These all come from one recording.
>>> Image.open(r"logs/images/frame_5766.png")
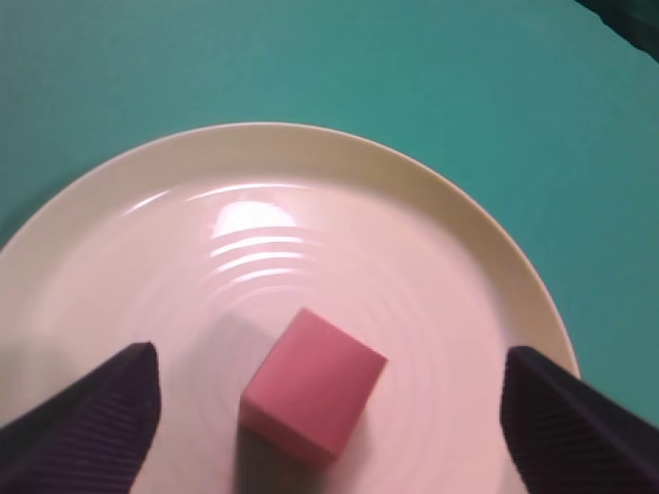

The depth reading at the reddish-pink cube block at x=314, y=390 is 0.13 m.
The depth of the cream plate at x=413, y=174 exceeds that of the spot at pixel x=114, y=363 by 0.10 m.
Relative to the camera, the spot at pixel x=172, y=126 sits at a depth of 0.22 m.
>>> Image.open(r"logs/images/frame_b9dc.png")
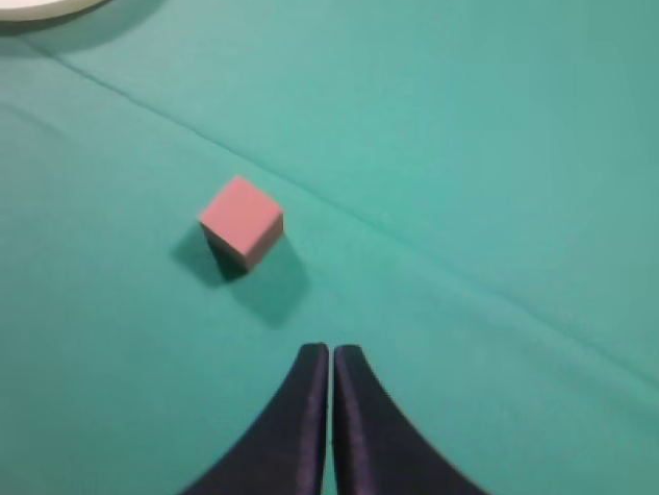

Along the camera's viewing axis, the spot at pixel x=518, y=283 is 0.28 m out.
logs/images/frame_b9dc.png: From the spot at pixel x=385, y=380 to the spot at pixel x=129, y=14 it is 0.28 m.
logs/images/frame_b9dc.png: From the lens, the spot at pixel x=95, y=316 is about 0.26 m away.
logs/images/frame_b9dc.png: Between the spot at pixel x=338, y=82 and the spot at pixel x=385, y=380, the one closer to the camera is the spot at pixel x=385, y=380.
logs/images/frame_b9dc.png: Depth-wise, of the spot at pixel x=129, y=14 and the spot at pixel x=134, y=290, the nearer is the spot at pixel x=134, y=290.
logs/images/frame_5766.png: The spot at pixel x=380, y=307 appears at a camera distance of 0.18 m.
